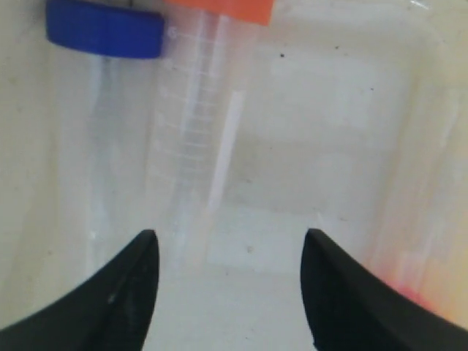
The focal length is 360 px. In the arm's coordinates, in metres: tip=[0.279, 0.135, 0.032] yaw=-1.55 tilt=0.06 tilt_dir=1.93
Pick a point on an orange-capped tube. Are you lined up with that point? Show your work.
Orange-capped tube: at (194, 131)
Where the gripper would land: (234, 210)
Error right in the picture: about -0.017 m
Error up in the picture: about 0.032 m
Picture right, in the arm's axes = (cos(yaw), sin(yaw)) = (cos(-1.55), sin(-1.55)) = (0.021, -1.000)
Picture up, in the arm's axes = (-sin(yaw), cos(yaw)) = (1.000, 0.021)
Move = error right * picture right + error up * picture up = -0.017 * (0.021, -1.000) + 0.032 * (1.000, 0.021) = (0.032, 0.018) m
New position = tip + move = (0.279, 0.135) + (0.032, 0.018) = (0.311, 0.153) m
Length of the move = sqrt(0.032^2 + 0.018^2) = 0.037 m
Lined up (within 0.02 m)? 0.037 >= 0.02, so no
